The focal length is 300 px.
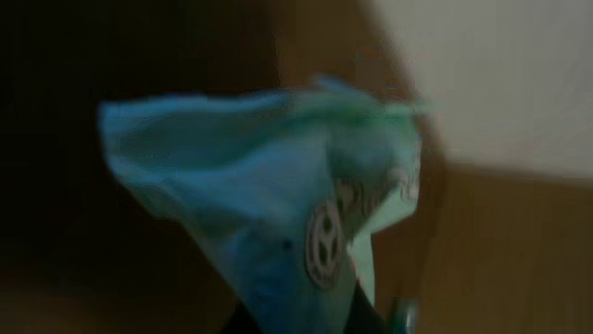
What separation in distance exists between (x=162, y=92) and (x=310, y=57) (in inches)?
4.06

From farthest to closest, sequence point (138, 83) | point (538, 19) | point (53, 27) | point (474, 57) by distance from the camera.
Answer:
point (474, 57) > point (538, 19) > point (138, 83) > point (53, 27)

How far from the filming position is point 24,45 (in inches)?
3.29

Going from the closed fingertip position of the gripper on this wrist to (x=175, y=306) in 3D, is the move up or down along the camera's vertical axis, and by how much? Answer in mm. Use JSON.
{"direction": "down", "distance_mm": 32}

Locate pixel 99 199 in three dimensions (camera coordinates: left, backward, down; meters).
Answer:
(0.069, -0.106, 0.012)

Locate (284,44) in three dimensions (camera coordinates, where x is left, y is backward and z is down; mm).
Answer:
(5, -169, -68)

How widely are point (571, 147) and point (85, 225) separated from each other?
658mm

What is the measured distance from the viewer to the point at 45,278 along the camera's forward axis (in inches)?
3.87

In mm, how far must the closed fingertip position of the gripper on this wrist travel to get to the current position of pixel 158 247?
67

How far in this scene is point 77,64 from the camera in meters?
0.094

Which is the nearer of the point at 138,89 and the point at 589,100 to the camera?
the point at 138,89

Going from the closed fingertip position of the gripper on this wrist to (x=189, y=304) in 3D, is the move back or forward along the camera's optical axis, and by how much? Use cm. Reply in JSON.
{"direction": "forward", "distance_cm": 5.4}

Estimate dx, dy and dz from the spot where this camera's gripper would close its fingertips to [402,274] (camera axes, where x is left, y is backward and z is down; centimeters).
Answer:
(-18.2, -40.5, 14.6)

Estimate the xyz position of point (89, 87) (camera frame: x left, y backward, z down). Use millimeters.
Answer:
(67, -98, -26)

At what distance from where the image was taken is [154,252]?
5.04 inches

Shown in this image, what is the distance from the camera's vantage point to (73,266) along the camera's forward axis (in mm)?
104

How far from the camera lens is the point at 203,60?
13.0 cm

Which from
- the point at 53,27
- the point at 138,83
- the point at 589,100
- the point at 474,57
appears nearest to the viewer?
the point at 53,27

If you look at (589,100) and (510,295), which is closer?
(589,100)

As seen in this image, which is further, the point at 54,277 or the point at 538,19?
the point at 538,19

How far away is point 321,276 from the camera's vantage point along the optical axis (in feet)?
0.205

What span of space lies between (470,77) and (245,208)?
0.381m

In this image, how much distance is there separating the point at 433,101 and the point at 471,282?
1.263 ft

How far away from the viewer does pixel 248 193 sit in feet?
0.214

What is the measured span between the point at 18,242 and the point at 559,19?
349 millimetres

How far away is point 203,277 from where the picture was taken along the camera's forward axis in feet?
0.500

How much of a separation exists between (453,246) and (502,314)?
14.0cm
